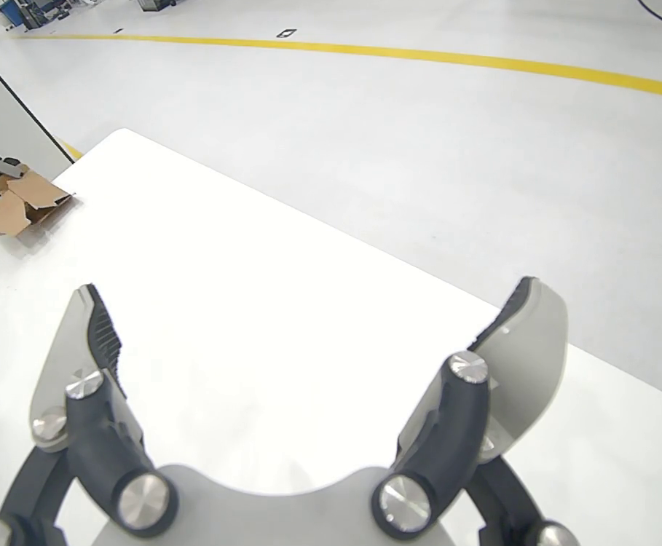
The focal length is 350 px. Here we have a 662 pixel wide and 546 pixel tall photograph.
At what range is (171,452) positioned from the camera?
0.314m

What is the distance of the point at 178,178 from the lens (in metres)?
0.537

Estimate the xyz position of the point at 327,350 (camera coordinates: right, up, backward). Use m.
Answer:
(-0.004, -0.072, -0.336)

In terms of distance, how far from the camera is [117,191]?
1.820 feet

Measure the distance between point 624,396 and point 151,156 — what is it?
2.287ft

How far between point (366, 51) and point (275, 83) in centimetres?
49.2

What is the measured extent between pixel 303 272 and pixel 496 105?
4.655ft

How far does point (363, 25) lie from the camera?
6.134 ft

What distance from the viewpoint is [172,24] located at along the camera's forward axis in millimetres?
2057

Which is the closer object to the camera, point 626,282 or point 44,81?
point 626,282

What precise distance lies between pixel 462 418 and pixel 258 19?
2.412 m

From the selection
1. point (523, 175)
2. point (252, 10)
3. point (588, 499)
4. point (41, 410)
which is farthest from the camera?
point (252, 10)

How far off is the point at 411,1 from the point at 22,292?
2427 mm

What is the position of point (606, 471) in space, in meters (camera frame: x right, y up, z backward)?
(0.189, -0.136, -0.244)

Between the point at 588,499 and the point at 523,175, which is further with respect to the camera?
the point at 523,175

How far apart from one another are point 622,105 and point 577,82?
209 millimetres

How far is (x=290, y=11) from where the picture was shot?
1.933m

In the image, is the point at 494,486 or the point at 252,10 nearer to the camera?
the point at 494,486

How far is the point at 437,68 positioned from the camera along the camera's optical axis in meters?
1.638

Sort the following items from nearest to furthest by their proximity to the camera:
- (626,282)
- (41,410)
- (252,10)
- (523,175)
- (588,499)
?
(41,410)
(588,499)
(626,282)
(523,175)
(252,10)

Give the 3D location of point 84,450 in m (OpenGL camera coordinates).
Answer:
(-0.048, -0.035, -0.064)

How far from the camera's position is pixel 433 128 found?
4.619 feet

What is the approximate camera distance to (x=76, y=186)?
587mm
